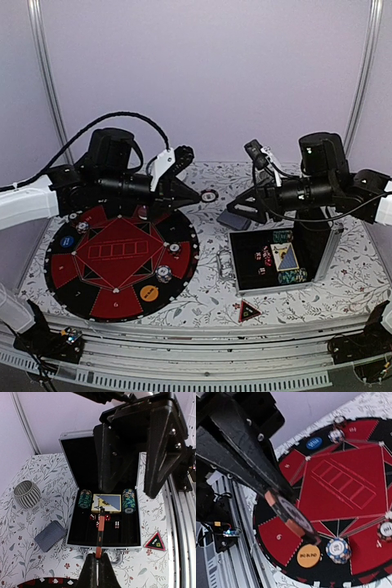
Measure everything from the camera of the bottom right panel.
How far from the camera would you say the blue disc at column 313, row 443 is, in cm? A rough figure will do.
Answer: 64 centimeters, roughly.
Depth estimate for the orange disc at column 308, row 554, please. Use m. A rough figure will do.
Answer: About 0.43 meters from the camera.
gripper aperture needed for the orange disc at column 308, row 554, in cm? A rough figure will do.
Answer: Around 5 centimeters across.
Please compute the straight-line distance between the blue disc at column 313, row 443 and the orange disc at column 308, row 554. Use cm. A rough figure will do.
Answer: It comes to 34 centimeters.
